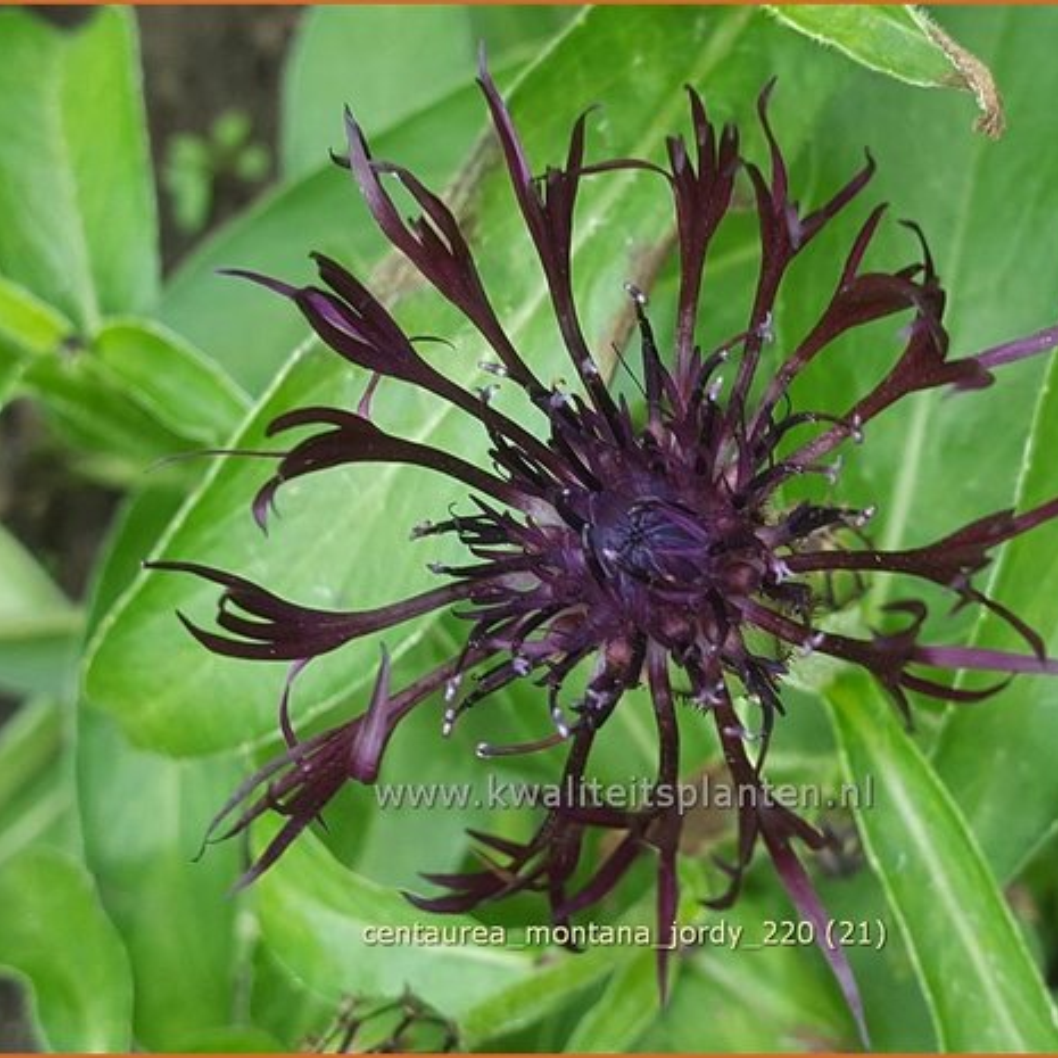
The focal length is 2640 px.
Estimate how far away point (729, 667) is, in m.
0.160
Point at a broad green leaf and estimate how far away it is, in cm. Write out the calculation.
Location: (162, 842)
Edges: (126, 506), (189, 1047)
Size in pixels = sqrt((189 - 126)^2 + (1047 - 506)^2) = 545 px
Real size: about 4.9 cm
Distance from the camera = focal length * real size / size in pixels = 2640 * 4.9 / 545 = 23.7 cm
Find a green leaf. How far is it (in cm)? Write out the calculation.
Location: (943, 888)
Edges: (847, 679), (1015, 1047)
Size in pixels = sqrt((1015 - 847)^2 + (1047 - 679)^2) = 405 px
Real size: about 2.8 cm
Distance from the camera = focal length * real size / size in pixels = 2640 * 2.8 / 405 = 18.3 cm
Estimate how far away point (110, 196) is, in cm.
23.6
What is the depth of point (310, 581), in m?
0.190
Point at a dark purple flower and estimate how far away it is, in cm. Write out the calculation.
Location: (629, 524)
Edges: (246, 879), (874, 210)
Size in pixels = sqrt((874 - 246)^2 + (879 - 210)^2) = 918 px
Real size: about 5.6 cm
Distance from the camera = focal length * real size / size in pixels = 2640 * 5.6 / 918 = 16.1 cm
